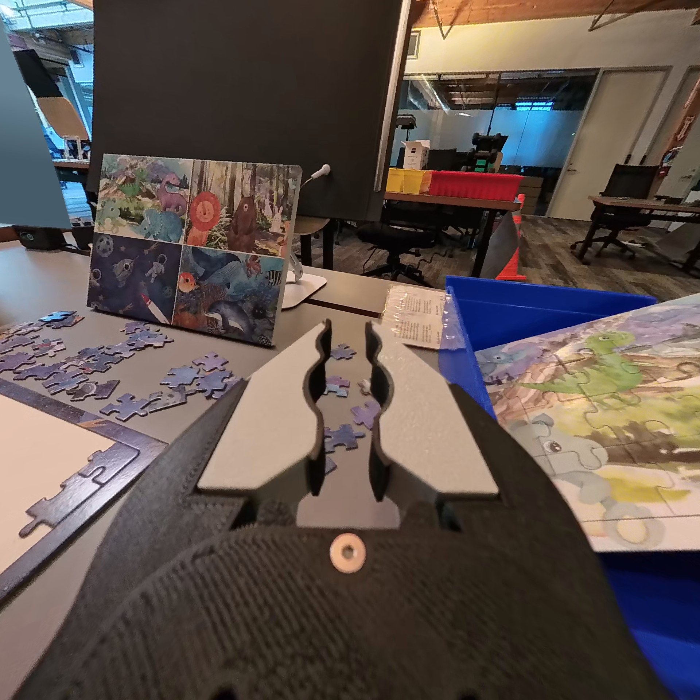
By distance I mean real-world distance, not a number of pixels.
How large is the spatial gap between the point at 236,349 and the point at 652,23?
24.691 feet

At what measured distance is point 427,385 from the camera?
0.304 feet

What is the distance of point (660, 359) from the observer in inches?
9.22

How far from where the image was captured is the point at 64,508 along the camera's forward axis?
198 mm

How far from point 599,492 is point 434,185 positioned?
1592 millimetres

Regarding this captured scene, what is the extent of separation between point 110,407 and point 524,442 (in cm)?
36.4

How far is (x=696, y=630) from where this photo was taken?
16.0 cm

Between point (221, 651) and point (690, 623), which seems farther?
point (690, 623)

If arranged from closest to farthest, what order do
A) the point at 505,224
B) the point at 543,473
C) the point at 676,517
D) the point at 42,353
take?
the point at 543,473 → the point at 676,517 → the point at 42,353 → the point at 505,224

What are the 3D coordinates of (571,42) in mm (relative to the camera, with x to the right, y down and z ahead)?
(3425, -4748, 4534)

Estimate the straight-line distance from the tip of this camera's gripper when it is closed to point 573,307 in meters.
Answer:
0.297

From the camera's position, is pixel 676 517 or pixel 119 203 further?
pixel 119 203

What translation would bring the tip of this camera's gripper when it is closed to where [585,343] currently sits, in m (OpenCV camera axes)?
(0.226, 0.008, 0.130)

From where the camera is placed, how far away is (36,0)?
4474 millimetres

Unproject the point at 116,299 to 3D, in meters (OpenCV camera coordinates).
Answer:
(-0.335, -0.073, 0.421)

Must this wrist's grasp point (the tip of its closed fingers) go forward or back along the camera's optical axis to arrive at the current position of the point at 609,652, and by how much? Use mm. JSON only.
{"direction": "back", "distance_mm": 110}

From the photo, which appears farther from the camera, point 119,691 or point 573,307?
point 573,307

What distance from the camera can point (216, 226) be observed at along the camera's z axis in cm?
38.1

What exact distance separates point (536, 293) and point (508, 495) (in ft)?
1.051

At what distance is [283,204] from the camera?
1.174 ft

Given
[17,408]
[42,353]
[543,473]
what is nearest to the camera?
[543,473]

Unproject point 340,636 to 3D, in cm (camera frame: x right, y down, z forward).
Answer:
(-0.1, 4.0, 4.1)

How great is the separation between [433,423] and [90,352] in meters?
0.427

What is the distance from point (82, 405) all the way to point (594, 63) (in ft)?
24.305

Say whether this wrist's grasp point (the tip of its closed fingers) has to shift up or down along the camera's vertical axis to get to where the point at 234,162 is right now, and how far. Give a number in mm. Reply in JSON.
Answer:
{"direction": "up", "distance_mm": 222}

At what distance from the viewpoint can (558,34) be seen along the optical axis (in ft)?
14.927

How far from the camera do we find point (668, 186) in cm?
455.6
